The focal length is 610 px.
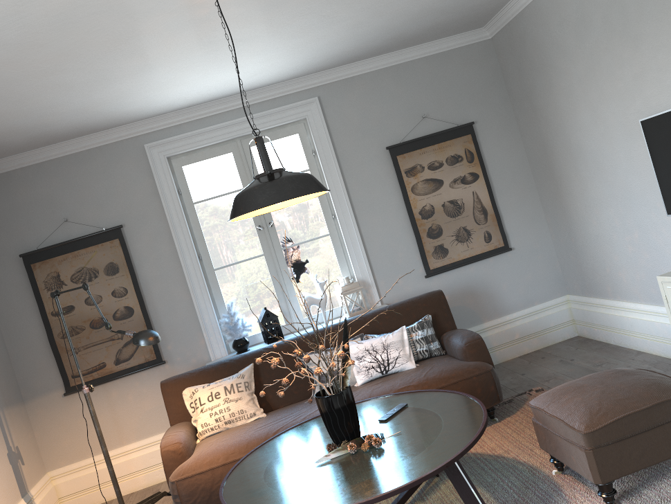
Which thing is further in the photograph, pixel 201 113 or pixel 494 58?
pixel 494 58

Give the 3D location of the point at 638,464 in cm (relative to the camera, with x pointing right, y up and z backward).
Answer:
(126, -88, -256)

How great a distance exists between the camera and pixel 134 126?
4.77 meters

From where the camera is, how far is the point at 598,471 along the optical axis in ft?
8.35

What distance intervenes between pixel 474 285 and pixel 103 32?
3472 millimetres

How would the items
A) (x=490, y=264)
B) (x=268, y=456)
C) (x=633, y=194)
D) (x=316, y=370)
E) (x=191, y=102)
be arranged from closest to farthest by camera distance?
(x=316, y=370) → (x=268, y=456) → (x=633, y=194) → (x=191, y=102) → (x=490, y=264)

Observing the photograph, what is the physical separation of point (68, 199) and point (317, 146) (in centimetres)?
200

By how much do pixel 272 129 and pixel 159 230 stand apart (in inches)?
48.2

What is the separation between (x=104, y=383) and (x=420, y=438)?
2968 mm

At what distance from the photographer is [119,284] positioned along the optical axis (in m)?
4.77

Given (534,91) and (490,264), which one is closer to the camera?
(534,91)

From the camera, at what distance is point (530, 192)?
17.3 feet

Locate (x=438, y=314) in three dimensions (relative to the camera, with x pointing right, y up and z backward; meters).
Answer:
(0.76, -0.46, -4.50)

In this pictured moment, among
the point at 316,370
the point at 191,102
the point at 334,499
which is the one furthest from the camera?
the point at 191,102

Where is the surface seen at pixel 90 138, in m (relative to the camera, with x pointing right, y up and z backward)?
(-1.90, 0.88, -4.73)

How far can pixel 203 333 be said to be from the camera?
4.89m

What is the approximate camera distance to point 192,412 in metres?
4.14

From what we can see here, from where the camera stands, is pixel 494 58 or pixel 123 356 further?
pixel 494 58

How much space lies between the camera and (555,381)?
4357 mm

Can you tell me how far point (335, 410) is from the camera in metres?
2.85

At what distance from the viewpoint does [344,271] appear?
16.7 feet

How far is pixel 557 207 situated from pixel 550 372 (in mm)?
1364

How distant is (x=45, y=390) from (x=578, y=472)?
3.88 m
